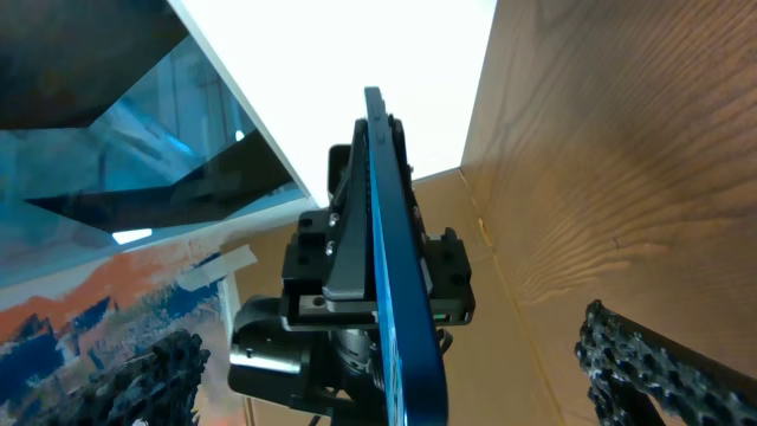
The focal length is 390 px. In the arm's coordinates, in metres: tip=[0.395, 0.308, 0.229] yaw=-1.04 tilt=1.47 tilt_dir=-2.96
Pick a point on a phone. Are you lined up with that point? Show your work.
Phone: pixel (396, 272)
Where the gripper would land if lowered straight down: right of the image
Offset right in the image ≈ -0.019 m
Offset up in the image ≈ 0.005 m
Image right, in the arm's axes = (cos(yaw), sin(yaw)) = (cos(-1.04), sin(-1.04)) = (0.506, -0.862)
Image up, in the arm's axes = (-sin(yaw), cos(yaw)) = (0.862, 0.506)
Move = offset right * image right + offset up * image up = -0.019 * (0.506, -0.862) + 0.005 * (0.862, 0.506) = (-0.005, 0.019) m
Target = tip + move = (0.395, 0.308) + (-0.005, 0.019) = (0.390, 0.327) m
Distance to move = sqrt((-0.005)^2 + 0.019^2) = 0.01965 m
Lined up (within 0.02 m)? 0.01965 < 0.02, so yes
